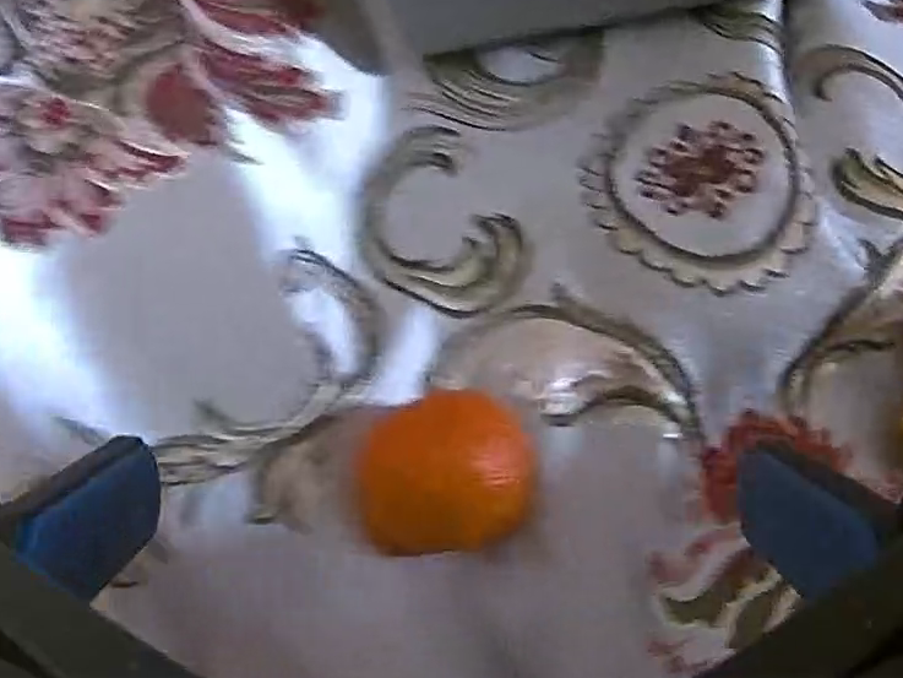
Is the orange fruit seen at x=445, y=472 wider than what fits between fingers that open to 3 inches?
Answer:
no
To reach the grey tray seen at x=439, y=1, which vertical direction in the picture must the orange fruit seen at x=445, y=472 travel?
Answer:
up
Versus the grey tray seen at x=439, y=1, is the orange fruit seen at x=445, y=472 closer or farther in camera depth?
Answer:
closer
